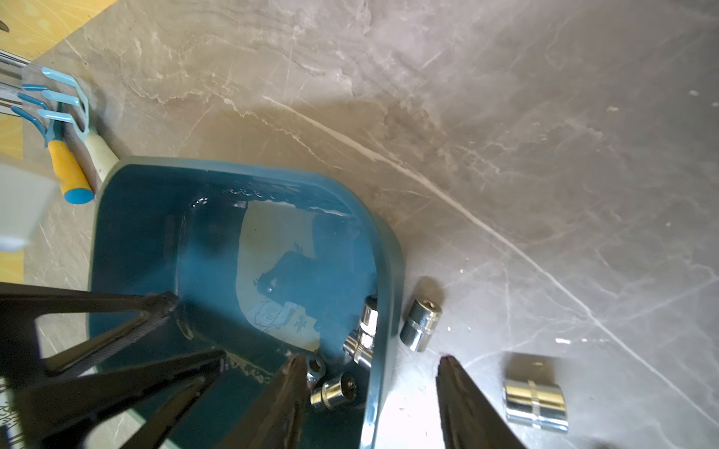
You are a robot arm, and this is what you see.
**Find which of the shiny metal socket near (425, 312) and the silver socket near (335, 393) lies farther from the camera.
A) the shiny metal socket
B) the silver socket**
B) the silver socket

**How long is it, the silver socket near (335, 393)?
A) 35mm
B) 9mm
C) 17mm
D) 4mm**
A) 35mm

